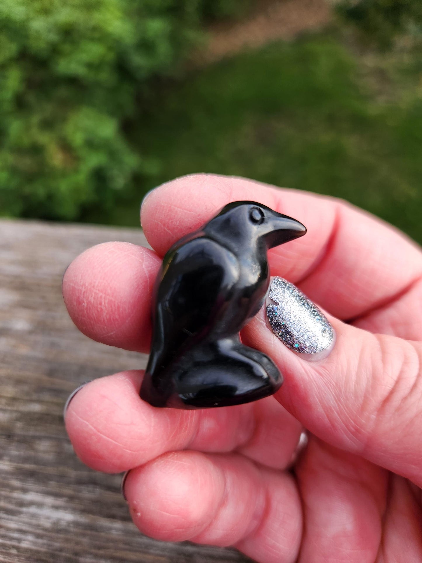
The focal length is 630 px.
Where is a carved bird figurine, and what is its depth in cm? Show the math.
Position in the image: (214, 311)
Opposite edges: (185, 408), (248, 201)
Apparent span = sqrt((248 - 185)**2 + (408 - 201)**2) = 216 px
Real span ~ 3.7 cm
Depth = focal length * real span / apparent span = 630 * 3.7 / 216 = 10.8 cm
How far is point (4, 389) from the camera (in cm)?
15.4
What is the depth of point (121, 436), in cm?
11.5
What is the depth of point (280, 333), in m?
0.116
